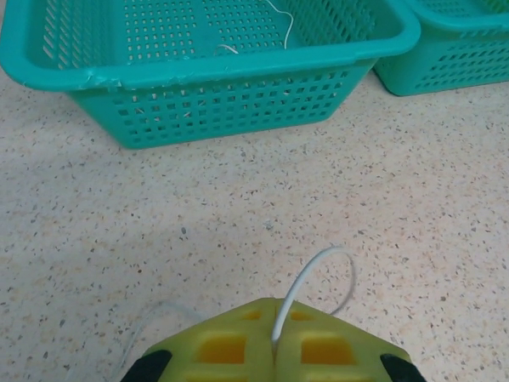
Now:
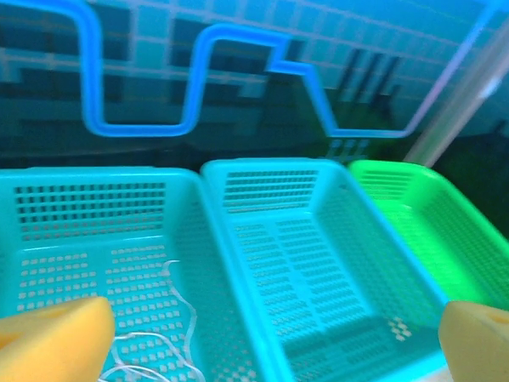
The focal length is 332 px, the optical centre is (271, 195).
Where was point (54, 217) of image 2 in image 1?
out of view
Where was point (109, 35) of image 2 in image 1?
out of view
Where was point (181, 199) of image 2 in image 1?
out of view
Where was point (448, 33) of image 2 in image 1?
out of view
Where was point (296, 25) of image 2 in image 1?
out of view
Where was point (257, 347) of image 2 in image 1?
out of view
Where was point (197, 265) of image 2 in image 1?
out of view
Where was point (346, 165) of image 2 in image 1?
out of view
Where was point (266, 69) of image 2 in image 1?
out of view
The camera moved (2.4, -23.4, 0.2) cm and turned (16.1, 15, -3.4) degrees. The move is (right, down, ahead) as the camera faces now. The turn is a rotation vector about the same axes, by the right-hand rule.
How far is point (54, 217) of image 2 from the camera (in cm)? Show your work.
Match in image 1: out of view, so can't triangulate
Estimated depth ~ 40.8 cm
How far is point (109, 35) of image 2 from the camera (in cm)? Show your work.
Match in image 1: out of view, so can't triangulate
Estimated depth ~ 32.9 cm
